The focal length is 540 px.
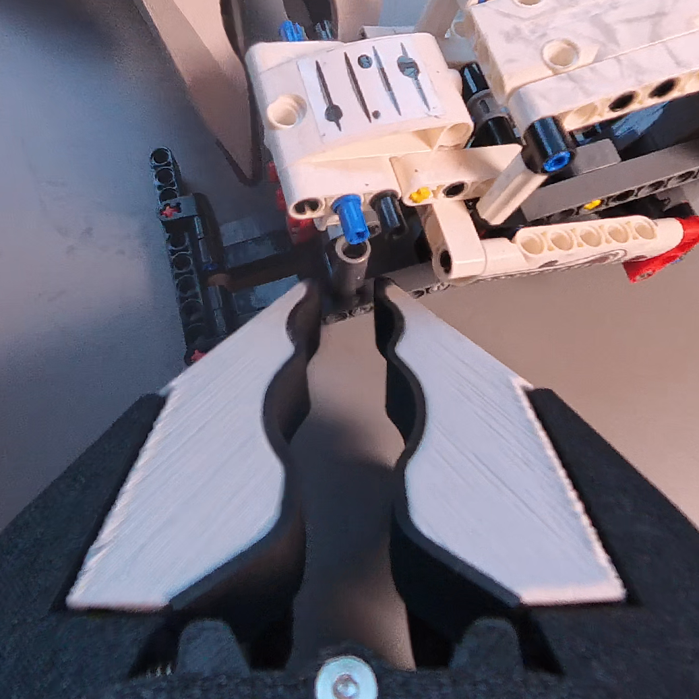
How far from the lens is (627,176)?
0.402ft

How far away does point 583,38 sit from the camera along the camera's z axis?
10.0cm

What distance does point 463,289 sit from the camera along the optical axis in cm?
17.5

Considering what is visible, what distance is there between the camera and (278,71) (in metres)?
0.11

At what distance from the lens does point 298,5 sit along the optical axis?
17.0 cm

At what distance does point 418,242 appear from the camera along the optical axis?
0.14m

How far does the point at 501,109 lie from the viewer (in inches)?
4.59

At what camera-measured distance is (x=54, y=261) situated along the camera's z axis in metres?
0.17

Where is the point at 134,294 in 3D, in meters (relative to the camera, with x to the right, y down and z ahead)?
(-0.068, -0.018, 0.172)

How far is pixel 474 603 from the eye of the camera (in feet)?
0.22

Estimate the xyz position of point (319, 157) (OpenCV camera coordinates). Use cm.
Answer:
(-0.6, -3.7, 10.3)
